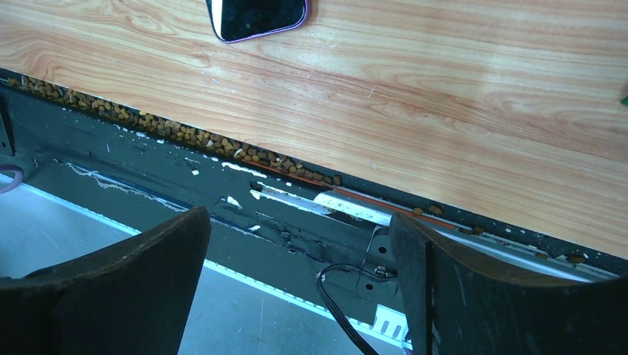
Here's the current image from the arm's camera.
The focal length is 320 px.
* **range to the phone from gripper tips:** 0.138 m
